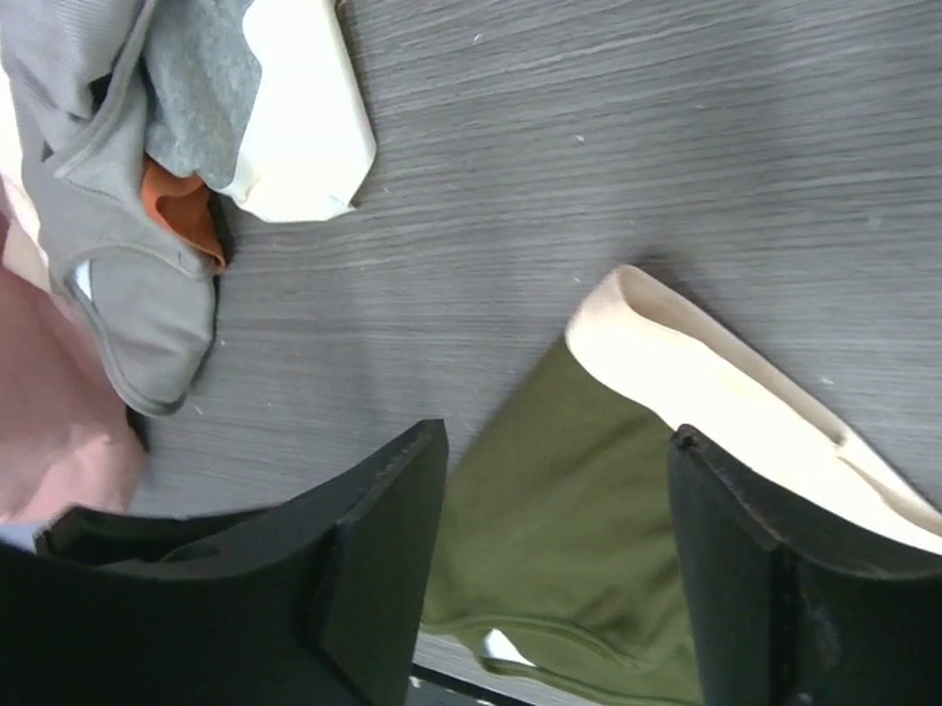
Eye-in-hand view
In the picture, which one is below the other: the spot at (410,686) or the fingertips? the spot at (410,686)
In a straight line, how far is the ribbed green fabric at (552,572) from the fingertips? approximately 0.177 m
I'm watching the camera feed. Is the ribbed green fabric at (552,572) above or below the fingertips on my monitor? below
